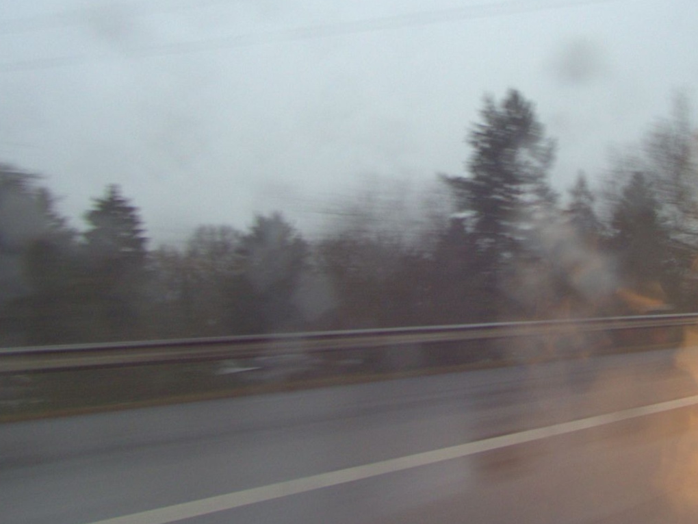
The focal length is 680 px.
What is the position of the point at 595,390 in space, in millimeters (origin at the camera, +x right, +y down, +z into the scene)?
(3351, 1681, 8878)

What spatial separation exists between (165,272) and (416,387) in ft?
16.5

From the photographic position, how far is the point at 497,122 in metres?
2.29

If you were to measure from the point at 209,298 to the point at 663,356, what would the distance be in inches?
356

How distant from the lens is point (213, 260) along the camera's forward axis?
47.8 feet

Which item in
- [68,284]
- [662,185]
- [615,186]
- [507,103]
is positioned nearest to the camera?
[507,103]

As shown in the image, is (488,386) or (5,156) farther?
(5,156)

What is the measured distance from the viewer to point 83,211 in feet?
275

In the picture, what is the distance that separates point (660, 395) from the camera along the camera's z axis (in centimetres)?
846

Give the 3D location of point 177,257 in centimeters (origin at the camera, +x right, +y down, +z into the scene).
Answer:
(-343, -8, 1444)

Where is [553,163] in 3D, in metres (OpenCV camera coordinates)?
(16.69, -7.72, 53.81)

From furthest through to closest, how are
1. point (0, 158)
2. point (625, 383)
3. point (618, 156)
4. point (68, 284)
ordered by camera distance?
point (0, 158), point (618, 156), point (68, 284), point (625, 383)

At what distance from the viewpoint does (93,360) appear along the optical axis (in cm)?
868

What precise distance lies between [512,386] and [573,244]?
8470mm

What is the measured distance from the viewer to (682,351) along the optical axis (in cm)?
1362

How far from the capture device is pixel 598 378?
32.9ft

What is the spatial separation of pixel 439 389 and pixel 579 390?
75.2 inches

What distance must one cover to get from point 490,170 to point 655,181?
1136 inches

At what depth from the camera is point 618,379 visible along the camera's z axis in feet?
32.8

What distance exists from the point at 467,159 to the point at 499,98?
53.7 m

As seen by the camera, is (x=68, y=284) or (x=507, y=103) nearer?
(x=507, y=103)

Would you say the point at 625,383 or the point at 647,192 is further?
the point at 647,192

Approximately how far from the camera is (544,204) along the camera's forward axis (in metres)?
53.3
